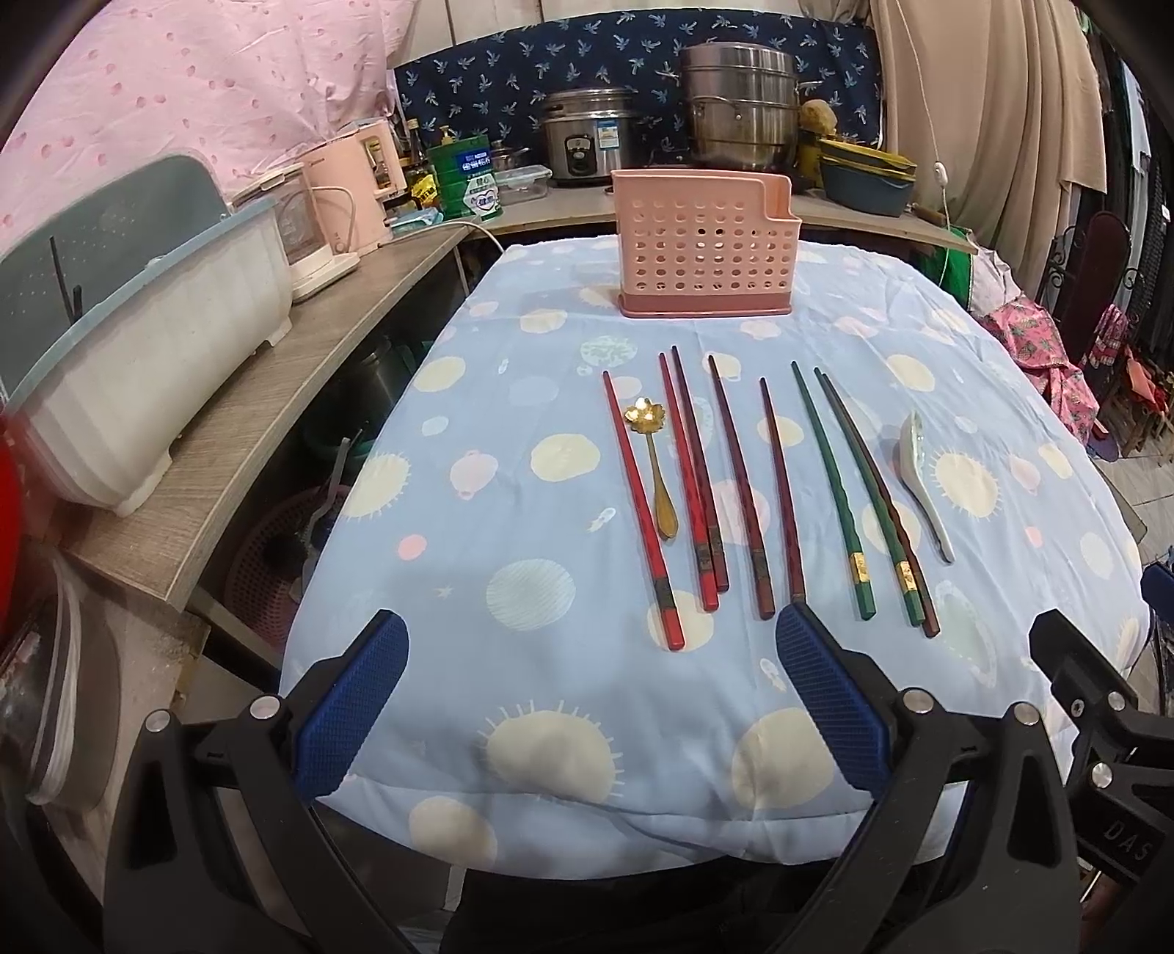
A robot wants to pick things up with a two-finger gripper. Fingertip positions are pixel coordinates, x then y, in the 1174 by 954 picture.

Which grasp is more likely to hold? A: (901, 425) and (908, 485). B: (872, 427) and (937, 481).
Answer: B

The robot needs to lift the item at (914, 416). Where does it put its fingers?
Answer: [[874, 456], [935, 465]]

